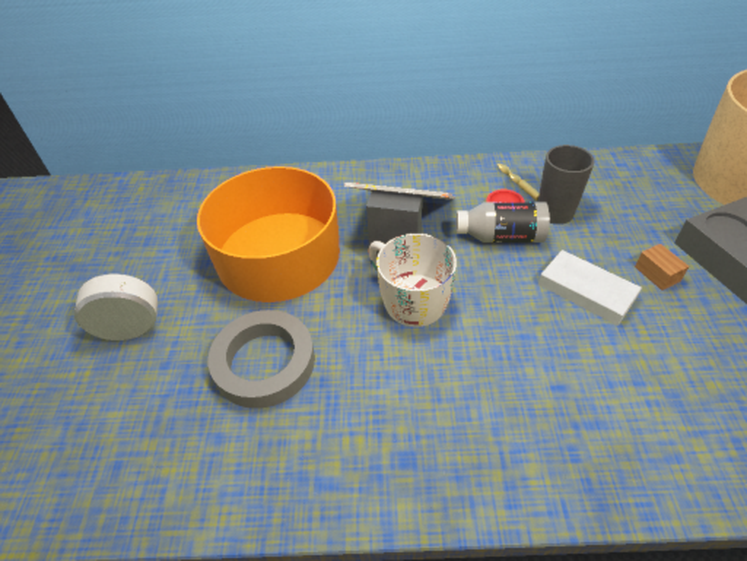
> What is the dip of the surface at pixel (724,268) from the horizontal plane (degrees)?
90 deg
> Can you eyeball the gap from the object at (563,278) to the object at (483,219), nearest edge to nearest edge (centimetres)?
2.5 centimetres
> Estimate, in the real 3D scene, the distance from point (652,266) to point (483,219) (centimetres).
21.2 centimetres
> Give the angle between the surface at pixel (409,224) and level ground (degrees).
89 deg
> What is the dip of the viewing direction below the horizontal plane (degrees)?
48 deg
